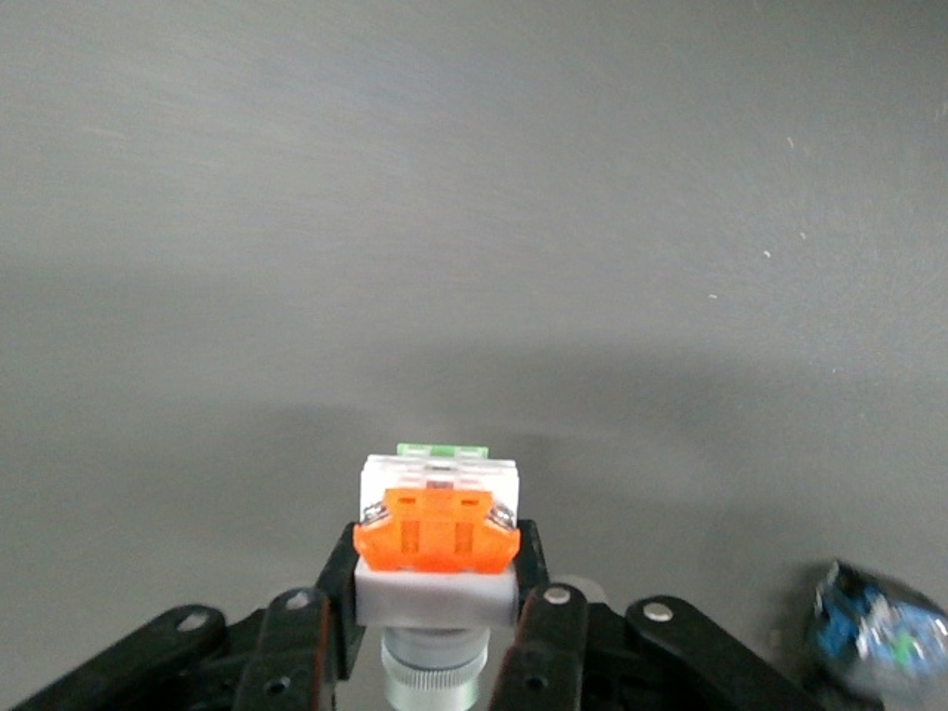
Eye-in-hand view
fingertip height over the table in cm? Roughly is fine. 6
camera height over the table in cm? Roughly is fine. 21
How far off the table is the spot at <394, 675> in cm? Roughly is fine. 9
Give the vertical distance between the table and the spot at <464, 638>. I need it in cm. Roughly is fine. 9
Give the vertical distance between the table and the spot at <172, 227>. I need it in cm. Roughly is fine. 0
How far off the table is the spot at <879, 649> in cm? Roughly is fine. 3
